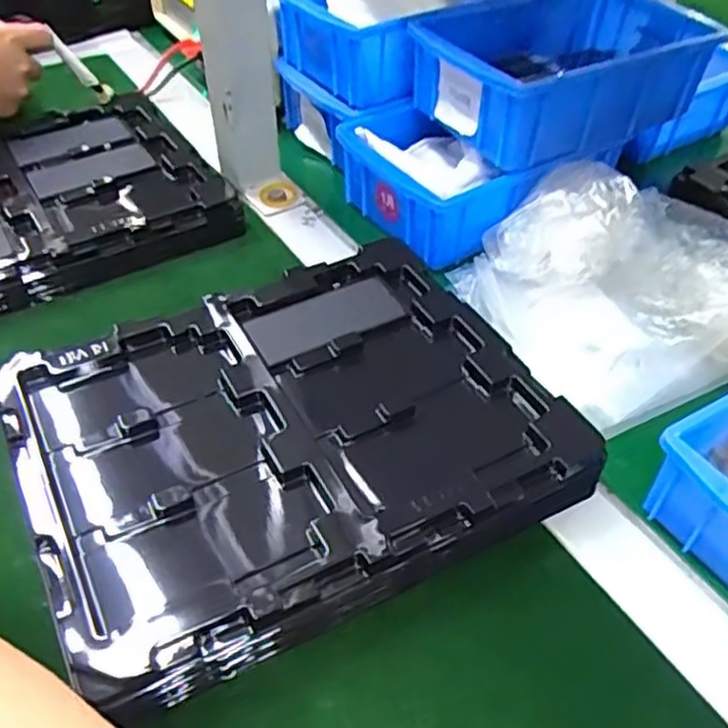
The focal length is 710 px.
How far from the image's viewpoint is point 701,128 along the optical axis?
25.47 inches

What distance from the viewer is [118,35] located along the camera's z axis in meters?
0.807

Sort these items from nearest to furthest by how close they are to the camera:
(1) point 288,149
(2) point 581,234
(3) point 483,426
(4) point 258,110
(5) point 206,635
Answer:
(5) point 206,635 < (3) point 483,426 < (2) point 581,234 < (4) point 258,110 < (1) point 288,149

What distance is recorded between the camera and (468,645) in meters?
0.332

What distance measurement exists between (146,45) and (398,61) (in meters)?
0.430

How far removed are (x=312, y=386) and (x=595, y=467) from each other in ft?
0.541

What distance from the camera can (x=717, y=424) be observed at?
0.370 meters

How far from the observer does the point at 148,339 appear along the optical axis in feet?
1.429

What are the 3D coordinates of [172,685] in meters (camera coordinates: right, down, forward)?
(-0.084, 0.140, 0.298)

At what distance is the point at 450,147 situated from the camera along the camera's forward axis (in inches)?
23.33

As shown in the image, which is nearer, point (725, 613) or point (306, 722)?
point (306, 722)

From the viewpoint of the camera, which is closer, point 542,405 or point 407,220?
point 542,405

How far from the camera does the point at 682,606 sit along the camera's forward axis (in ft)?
1.150

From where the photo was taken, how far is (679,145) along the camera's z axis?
0.647m

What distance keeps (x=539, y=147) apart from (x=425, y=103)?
0.109 m

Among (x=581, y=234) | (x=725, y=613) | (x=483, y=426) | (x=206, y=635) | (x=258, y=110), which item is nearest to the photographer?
(x=206, y=635)

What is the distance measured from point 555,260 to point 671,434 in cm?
18.1

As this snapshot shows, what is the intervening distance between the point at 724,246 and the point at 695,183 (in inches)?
2.82

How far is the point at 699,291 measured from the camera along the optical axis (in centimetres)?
50.3

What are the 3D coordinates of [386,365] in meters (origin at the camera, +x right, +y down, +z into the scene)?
(0.013, 0.001, 0.429)

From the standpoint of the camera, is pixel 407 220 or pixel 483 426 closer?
pixel 483 426

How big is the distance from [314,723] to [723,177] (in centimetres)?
50.8

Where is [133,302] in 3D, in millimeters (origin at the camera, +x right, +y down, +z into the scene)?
(-164, -43, 501)
